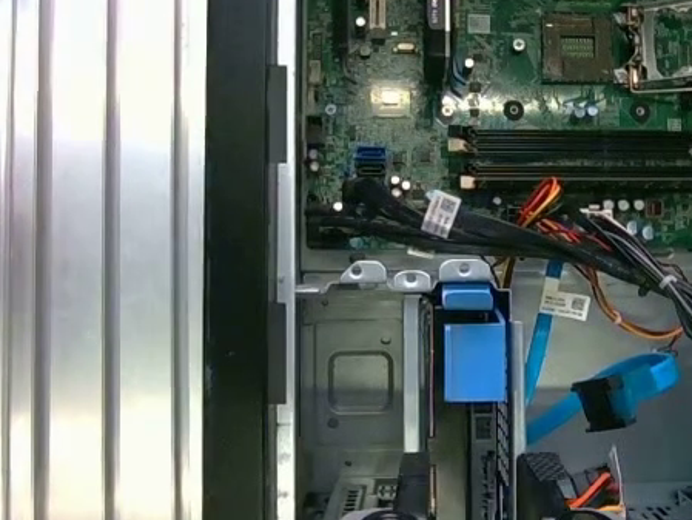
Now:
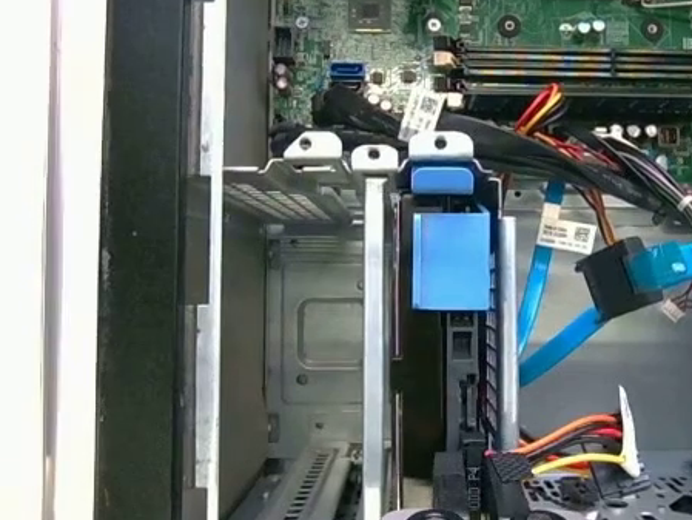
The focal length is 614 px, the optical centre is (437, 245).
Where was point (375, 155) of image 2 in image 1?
[412, 278]
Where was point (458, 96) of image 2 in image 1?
[470, 179]
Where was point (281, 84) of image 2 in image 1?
[313, 167]
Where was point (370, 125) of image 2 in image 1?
[397, 217]
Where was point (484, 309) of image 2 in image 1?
[500, 401]
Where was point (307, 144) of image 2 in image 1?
[358, 271]
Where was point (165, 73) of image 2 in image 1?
[252, 226]
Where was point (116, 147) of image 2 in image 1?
[215, 285]
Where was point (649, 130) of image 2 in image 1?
[637, 204]
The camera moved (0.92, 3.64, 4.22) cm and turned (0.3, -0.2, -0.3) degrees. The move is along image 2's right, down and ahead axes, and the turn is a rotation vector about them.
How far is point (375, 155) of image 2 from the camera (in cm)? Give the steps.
In image 1: (412, 278)
Lens distortion: small
Without the rotation = (412, 278) rotated by (-0.3, 0.2, 0.3) degrees = (414, 281)
Shift in y = 281 - 155 = 126 px
Pixels from centre = 281 - 245 = 36 px
Depth = (focal length * move down - pixels from centre * move ahead) / shift = (614 * 3.64 - 36 * 4.22) / 126 = (2234.96 - 151.92) / 126 = 2083.04 / 126 = 16.5 cm
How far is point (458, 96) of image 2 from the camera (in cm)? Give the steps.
In image 1: (470, 179)
Lens distortion: small
Without the rotation = (470, 179) rotated by (-0.3, 0.2, 0.3) degrees = (472, 182)
Shift in y = 182 - 96 = 86 px
Pixels from centre = 182 - 245 = -63 px
Depth = (focal length * move down - pixels from centre * move ahead) / shift = (614 * 3.64 - (-63) * 4.22) / 86 = (2234.96 - (-265.86)) / 86 = 2500.82 / 86 = 29.1 cm
